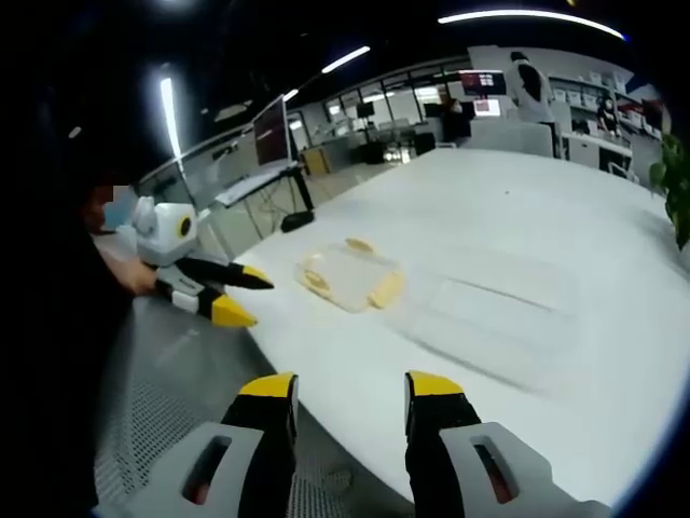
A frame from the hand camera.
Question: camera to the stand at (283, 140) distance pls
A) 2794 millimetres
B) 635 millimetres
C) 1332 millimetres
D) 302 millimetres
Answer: B

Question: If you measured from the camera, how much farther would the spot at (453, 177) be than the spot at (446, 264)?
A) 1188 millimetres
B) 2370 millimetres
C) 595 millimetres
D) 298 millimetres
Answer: D

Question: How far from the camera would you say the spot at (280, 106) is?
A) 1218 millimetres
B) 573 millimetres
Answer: B

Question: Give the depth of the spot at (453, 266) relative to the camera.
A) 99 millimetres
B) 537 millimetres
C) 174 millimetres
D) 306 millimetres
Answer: D

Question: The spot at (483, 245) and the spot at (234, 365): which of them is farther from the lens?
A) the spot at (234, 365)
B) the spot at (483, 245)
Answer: B

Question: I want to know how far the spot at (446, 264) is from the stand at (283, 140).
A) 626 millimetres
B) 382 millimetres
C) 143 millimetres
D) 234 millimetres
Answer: A

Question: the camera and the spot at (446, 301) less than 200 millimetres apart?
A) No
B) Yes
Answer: A

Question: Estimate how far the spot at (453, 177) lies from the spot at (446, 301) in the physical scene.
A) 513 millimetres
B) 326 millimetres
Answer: A

